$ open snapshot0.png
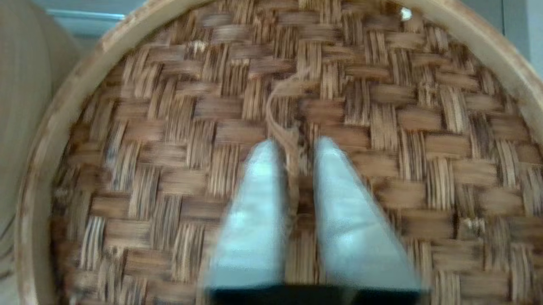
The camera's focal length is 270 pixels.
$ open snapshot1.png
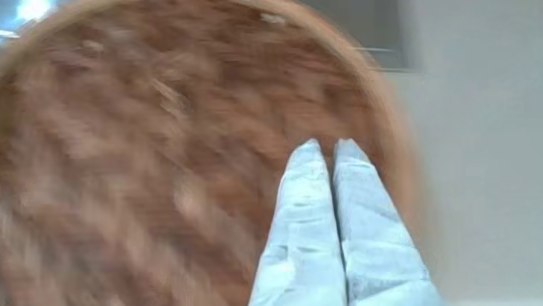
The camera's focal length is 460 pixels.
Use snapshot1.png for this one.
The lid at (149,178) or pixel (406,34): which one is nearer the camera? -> It looks like the lid at (149,178) is nearer.
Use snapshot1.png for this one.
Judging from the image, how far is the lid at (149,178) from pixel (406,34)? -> It's about 33.0 cm.
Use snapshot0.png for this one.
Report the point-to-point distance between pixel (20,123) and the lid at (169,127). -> ~8.5 cm
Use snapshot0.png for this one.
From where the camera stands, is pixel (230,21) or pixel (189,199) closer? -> Looks like pixel (189,199).
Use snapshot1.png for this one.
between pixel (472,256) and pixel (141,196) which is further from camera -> The more distant is pixel (472,256).
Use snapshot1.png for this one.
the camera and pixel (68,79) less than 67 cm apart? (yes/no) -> yes
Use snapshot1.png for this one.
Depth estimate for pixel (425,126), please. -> Around 42.2 cm.
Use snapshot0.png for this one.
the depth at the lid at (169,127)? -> I'd estimate 15.3 cm.
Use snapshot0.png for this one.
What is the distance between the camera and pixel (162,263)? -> Estimated at 13.9 cm.
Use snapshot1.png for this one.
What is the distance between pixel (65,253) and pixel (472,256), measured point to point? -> About 30.1 cm, straight-line.
